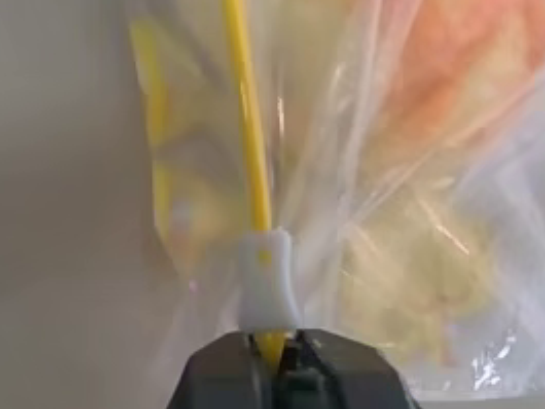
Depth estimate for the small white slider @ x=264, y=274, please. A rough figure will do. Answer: 10 cm
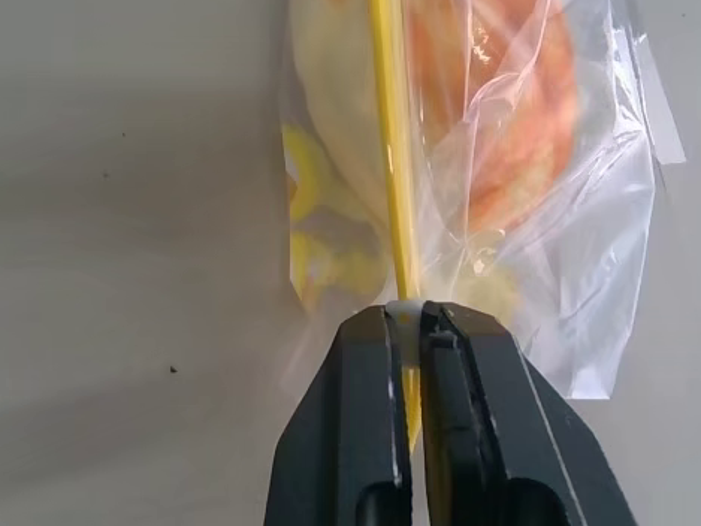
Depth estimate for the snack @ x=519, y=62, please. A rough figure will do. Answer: 14 cm
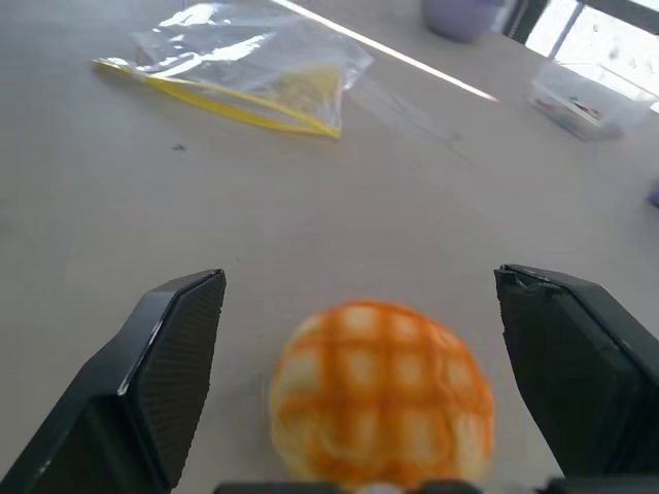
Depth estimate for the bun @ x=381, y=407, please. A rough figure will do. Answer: 14 cm
